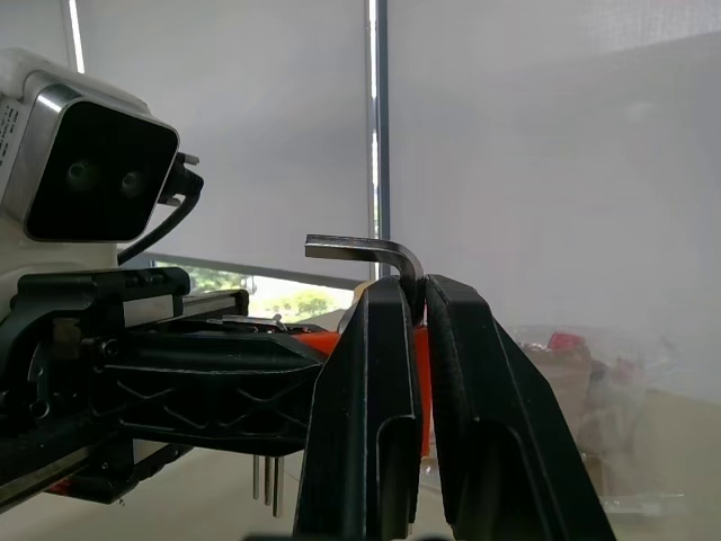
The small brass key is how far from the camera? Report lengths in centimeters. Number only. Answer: Small brass key not found
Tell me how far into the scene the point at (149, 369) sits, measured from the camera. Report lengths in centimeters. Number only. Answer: 10.3
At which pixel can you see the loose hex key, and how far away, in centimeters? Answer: (357, 246), 10.2 cm
